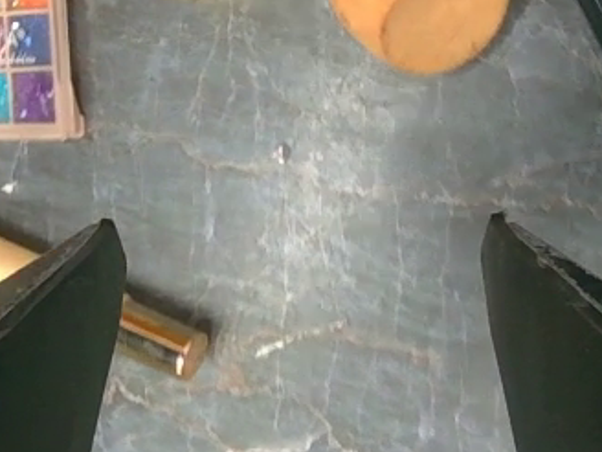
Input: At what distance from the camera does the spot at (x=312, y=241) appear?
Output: 9.8 inches
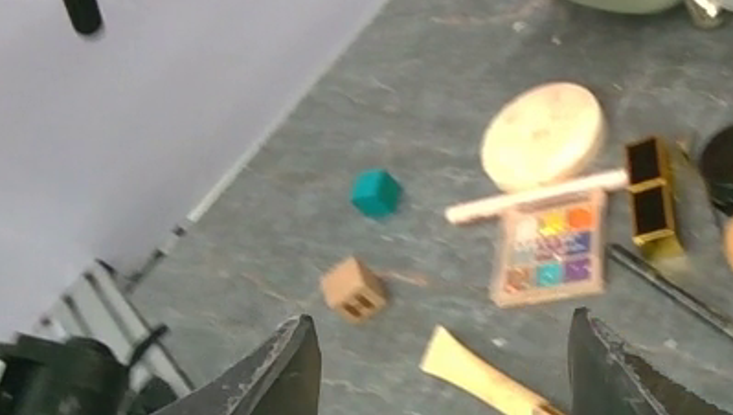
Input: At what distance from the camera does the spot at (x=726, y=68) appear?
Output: 19.2 inches
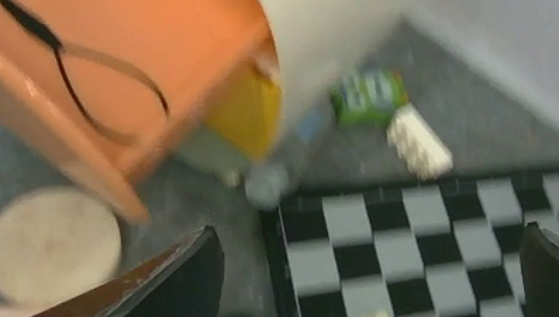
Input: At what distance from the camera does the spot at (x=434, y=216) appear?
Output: 19.8 inches
